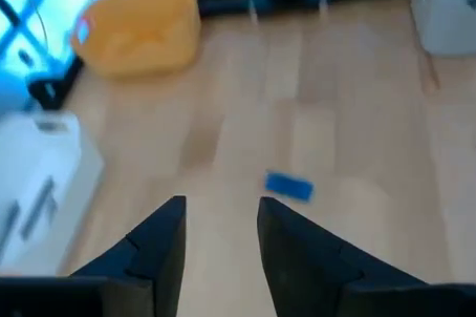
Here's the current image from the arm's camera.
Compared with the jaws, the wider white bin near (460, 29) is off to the right.
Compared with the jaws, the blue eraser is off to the right.
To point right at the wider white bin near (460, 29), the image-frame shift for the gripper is up.
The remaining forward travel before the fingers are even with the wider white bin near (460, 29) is 0.302 m.
